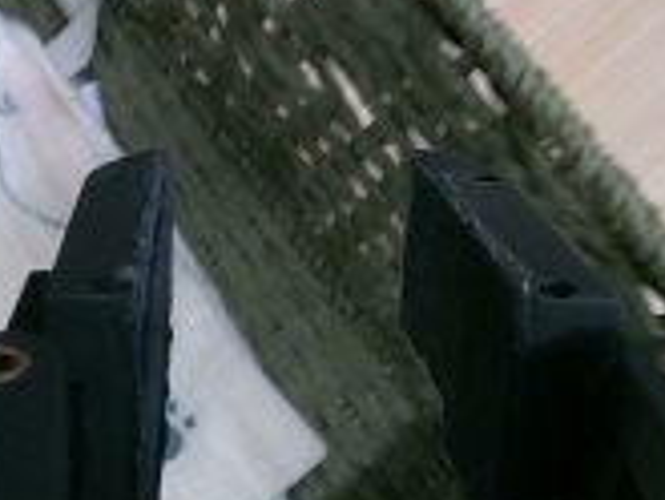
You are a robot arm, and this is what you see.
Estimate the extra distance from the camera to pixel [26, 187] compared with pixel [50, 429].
The gap is 14.5 centimeters.
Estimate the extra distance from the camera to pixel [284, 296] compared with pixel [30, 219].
The gap is 3.9 centimeters.
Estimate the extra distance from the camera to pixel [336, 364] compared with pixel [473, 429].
The gap is 15.9 centimeters.
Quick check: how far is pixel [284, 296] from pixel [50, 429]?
The distance is about 18.3 centimeters.
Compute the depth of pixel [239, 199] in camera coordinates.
Estimated at 24.8 centimeters.
